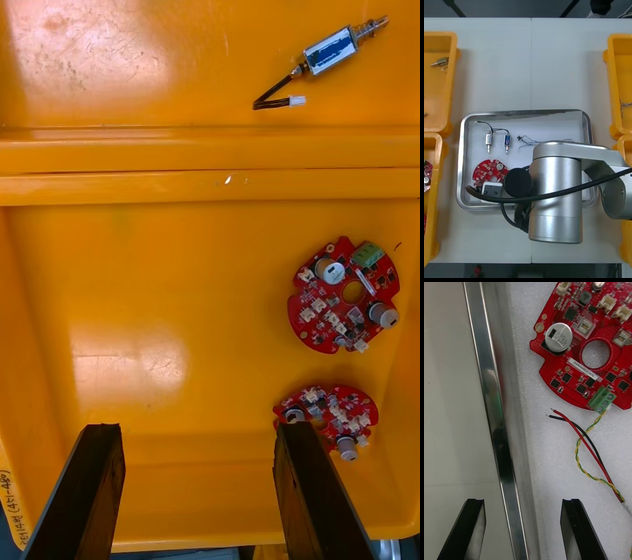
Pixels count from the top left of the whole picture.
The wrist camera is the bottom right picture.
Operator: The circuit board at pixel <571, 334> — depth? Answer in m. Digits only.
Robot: 0.099
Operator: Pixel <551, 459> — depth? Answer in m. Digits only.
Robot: 0.140
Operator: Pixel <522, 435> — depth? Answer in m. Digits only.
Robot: 0.135
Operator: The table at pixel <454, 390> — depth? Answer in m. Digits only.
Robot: 0.136
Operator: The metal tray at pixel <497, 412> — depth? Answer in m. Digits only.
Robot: 0.108
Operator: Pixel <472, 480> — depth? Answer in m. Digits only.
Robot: 0.154
